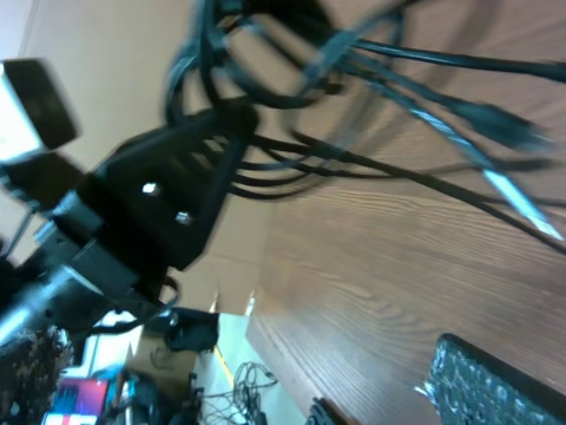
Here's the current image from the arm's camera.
Say the depth of pixel (89, 334).
About 209 mm.
How much extra depth does pixel (190, 321) have over the silver plug seen at (520, 210)?
About 3236 mm.
Would you say pixel (28, 198) or pixel (297, 270) is farther from the camera?
Pixel (297, 270).
What's the distance to pixel (30, 155) from the camera position?
About 162 mm.
how far apart pixel (297, 270) and pixel (28, 198)
About 714 mm.
depth from camera for pixel (268, 213)
About 1040 mm.
